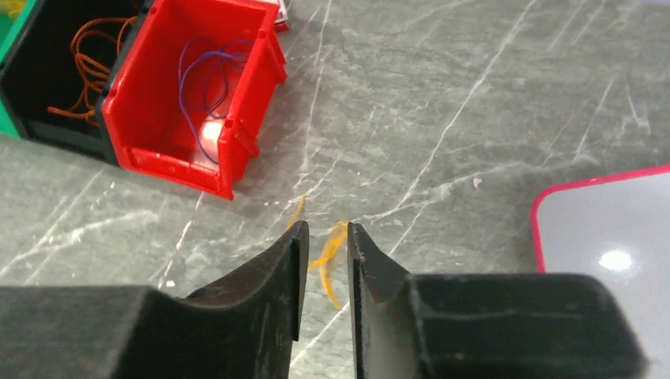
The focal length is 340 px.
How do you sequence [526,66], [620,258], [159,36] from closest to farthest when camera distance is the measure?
[620,258] → [159,36] → [526,66]

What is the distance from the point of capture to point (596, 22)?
0.363 m

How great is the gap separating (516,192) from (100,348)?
35.2 cm

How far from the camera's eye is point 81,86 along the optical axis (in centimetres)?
38.3

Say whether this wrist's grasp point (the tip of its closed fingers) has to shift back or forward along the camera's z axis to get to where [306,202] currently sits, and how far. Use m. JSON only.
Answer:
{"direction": "forward", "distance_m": 0.194}

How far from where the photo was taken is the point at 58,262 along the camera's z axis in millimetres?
351

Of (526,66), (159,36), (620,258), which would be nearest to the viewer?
(620,258)

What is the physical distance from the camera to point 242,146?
0.320 meters

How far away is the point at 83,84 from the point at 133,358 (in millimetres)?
463

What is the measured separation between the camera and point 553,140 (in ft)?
1.104

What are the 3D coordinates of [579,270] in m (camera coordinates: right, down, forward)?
(0.189, 0.065, 0.269)

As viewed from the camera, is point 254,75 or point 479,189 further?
point 479,189

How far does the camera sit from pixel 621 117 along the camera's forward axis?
0.336 metres

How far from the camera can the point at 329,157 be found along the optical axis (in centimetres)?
35.3

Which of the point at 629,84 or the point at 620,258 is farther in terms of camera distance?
the point at 629,84

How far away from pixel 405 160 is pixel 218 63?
0.236 metres

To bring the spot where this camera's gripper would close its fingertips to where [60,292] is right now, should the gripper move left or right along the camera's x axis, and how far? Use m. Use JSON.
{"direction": "left", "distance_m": 0.022}

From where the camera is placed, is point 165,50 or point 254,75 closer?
point 254,75

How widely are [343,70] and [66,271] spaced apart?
357mm

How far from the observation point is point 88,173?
1.224ft

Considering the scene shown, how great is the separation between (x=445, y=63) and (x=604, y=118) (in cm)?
16.6

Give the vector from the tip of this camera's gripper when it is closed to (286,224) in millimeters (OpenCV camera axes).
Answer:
(-48, 18, 191)

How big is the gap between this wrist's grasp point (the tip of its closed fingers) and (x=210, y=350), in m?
0.099

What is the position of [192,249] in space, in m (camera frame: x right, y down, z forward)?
(-0.149, 0.061, 0.342)

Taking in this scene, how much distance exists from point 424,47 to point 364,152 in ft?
0.452

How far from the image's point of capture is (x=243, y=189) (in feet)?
1.156

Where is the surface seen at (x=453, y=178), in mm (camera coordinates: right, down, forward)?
(111, -9, 336)
